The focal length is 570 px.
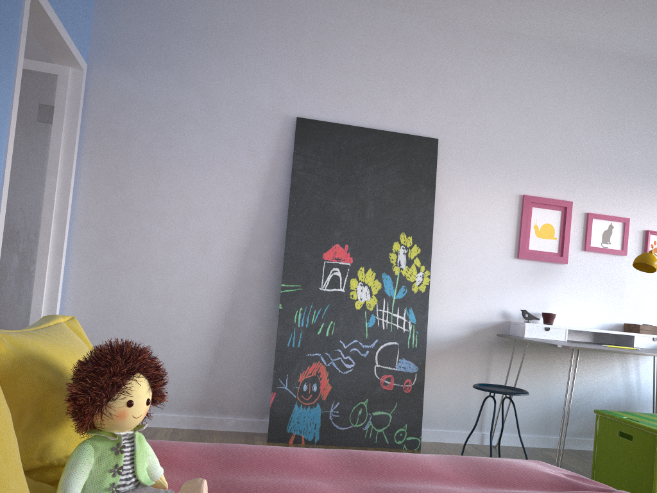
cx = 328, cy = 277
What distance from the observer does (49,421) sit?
1.03m

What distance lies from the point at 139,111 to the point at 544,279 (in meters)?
2.89

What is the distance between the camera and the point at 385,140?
3717mm

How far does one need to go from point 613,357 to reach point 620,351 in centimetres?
101

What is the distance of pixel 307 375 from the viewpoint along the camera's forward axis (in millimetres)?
3447

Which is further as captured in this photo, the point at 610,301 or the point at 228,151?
the point at 610,301

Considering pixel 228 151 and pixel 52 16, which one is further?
pixel 228 151

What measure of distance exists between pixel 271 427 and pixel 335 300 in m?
0.85

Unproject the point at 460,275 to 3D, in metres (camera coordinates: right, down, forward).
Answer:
(0.89, -0.02, 3.84)

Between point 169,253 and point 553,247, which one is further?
point 553,247

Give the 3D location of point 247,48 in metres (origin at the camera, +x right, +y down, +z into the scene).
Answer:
(-0.51, -1.45, 3.60)

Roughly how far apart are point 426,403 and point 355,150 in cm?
173

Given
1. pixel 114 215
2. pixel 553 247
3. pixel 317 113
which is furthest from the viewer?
pixel 553 247

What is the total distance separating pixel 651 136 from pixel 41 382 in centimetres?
440

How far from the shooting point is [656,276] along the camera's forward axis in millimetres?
4108

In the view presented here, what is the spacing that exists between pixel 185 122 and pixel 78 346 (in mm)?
2575

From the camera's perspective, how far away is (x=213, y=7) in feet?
11.7

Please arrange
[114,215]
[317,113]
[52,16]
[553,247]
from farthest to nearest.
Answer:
[553,247] > [317,113] > [114,215] > [52,16]

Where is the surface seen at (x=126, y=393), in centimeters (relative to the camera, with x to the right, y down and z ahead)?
(-35, 20, 98)

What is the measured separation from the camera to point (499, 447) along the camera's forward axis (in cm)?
355

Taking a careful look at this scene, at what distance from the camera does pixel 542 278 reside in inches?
155

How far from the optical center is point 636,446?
2.82 metres

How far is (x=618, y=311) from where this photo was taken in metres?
4.05
